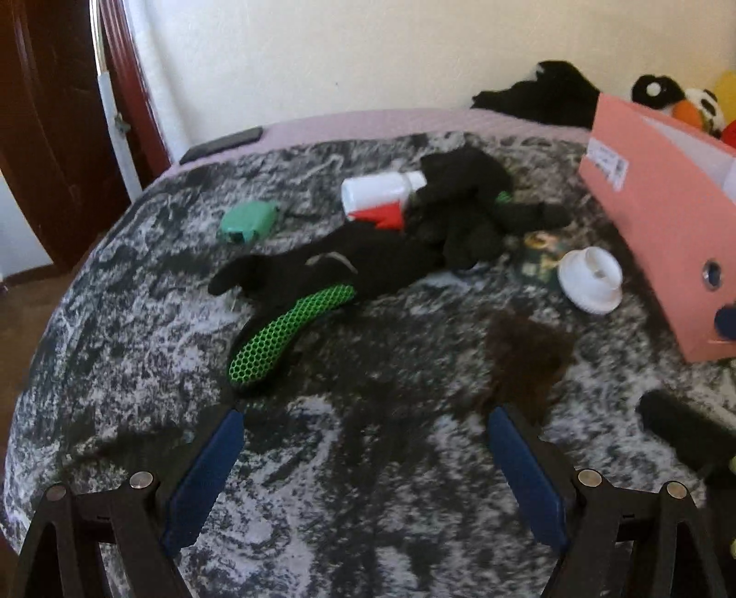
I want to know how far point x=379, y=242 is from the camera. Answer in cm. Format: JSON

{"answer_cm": 25.1}

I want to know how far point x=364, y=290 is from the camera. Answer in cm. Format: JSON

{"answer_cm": 22.2}

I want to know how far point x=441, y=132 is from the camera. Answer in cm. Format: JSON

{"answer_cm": 43.7}

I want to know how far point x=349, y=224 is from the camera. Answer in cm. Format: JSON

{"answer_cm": 27.1}

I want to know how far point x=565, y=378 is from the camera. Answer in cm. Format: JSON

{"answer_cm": 17.7}

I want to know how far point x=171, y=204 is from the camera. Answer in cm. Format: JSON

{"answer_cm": 38.8}

